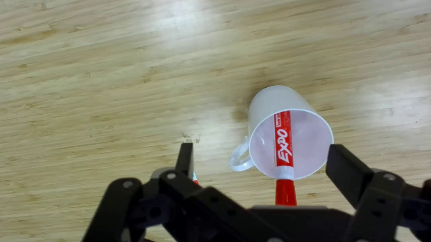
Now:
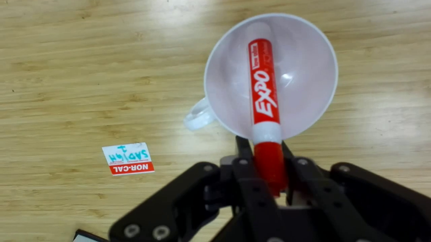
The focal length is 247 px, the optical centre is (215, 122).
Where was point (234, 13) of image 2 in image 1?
[255, 71]
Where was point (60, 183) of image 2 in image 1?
hidden
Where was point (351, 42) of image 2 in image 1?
[343, 83]
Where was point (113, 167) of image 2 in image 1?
hidden
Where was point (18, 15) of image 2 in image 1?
[97, 84]
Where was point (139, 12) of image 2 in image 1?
[186, 75]
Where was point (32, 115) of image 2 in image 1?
[104, 152]
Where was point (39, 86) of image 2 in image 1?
[111, 131]
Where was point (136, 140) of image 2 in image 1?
hidden
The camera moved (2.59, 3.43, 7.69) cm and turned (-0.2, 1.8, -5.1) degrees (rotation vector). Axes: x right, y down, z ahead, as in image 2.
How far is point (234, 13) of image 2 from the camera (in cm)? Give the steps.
In image 1: (255, 71)
Lens distortion: small
With the camera's turn undone = (255, 71) rotated by (0.2, -1.8, 5.1) degrees = (251, 74)
Disparity in y = 74 − 13 = 61 px
Pixels from centre = 74 − 122 = -48 px
Depth = (focal length × move down − pixels from centre × move ahead) / disparity = (247 × 3.43 − (-48) × 7.69) / 61 = (847.21 − (-369.12)) / 61 = 1216.33 / 61 = 19.9 cm
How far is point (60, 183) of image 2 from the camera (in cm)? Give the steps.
In image 1: hidden, so can't triangulate
Depth ≈ 30.0 cm
